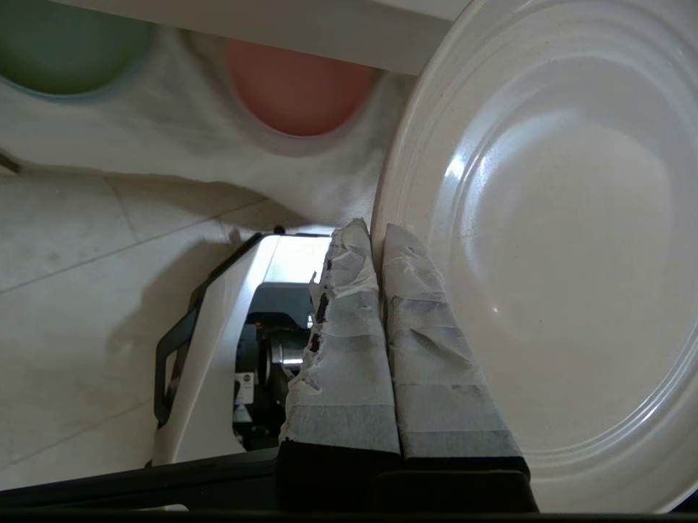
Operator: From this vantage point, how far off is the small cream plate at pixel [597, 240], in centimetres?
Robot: 18.0 centimeters
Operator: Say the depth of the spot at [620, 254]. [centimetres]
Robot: 18.5 centimeters
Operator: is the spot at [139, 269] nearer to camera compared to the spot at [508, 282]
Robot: nope
